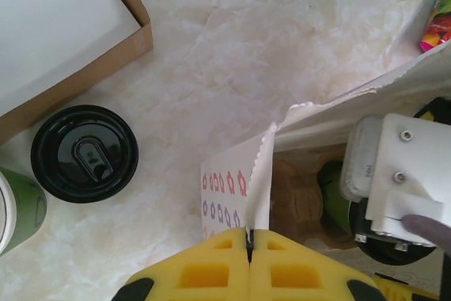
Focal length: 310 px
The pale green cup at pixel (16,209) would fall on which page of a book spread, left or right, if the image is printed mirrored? Right.
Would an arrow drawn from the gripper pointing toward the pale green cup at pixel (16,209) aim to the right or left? Left.
